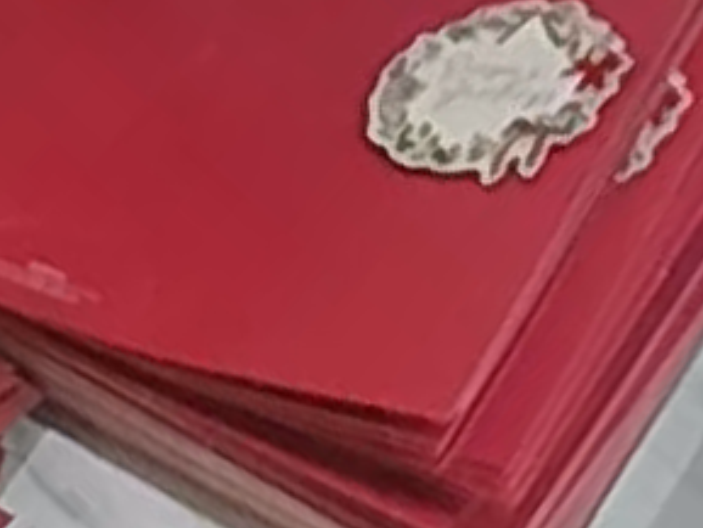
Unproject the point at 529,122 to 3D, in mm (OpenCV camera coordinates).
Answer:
(46, -37, 472)

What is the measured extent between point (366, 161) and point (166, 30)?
0.318 ft

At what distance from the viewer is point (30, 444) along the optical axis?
500mm

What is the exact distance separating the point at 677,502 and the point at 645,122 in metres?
0.117

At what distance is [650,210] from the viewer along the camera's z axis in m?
0.470

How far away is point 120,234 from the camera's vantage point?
0.486 metres

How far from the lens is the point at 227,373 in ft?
1.429

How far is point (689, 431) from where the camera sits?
21.52 inches

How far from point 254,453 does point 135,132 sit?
0.112 meters

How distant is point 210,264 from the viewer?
1.551 feet

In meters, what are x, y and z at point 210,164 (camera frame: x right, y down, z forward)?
(-0.040, -0.028, 0.498)

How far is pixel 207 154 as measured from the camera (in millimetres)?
501

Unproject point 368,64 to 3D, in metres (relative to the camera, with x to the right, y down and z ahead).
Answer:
(0.005, -0.058, 0.515)

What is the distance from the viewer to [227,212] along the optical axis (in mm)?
486

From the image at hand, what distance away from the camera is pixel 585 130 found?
1.538ft

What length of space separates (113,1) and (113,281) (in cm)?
12.1
